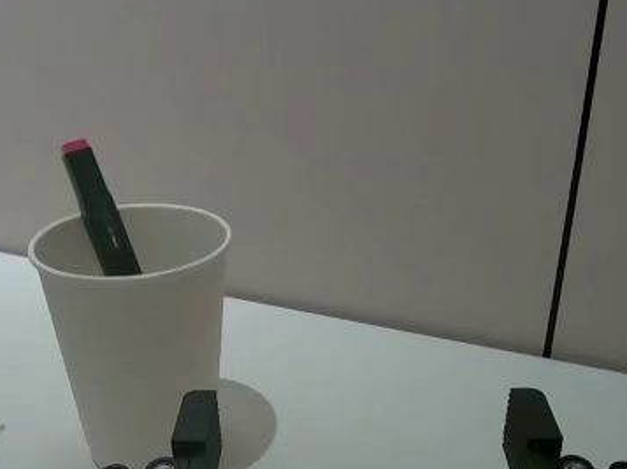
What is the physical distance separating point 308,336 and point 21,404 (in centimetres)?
18.1

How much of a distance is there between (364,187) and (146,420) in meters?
0.212

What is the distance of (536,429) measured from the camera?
15.6 cm

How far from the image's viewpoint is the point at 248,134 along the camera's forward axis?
1.523 feet

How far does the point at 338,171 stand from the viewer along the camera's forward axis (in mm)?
450

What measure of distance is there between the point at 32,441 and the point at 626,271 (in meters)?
0.345

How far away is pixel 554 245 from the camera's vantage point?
1.361 feet

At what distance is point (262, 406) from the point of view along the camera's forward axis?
0.386 meters

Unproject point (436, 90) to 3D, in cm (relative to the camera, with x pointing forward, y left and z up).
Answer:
(40.9, -7.2, 8.5)

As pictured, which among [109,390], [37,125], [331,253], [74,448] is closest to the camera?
[109,390]

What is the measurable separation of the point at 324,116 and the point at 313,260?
0.102 metres

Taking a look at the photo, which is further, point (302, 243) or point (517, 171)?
point (302, 243)

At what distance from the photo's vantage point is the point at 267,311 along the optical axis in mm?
497

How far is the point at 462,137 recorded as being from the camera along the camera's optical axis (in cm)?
41.3

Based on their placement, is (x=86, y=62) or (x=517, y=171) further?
(x=86, y=62)

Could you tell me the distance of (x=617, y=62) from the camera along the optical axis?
0.367 m

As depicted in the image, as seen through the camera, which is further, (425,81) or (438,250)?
(438,250)

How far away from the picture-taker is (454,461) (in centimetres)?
34.4

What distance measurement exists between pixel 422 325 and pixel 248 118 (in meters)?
0.182

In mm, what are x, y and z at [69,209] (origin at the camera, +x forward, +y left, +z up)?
(547, 193, 19)

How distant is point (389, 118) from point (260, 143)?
9.1cm

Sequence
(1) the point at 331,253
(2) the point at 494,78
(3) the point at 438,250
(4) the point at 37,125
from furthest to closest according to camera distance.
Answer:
(4) the point at 37,125 > (1) the point at 331,253 > (3) the point at 438,250 > (2) the point at 494,78

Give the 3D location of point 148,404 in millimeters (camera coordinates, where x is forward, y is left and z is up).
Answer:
(301, 73, -75)
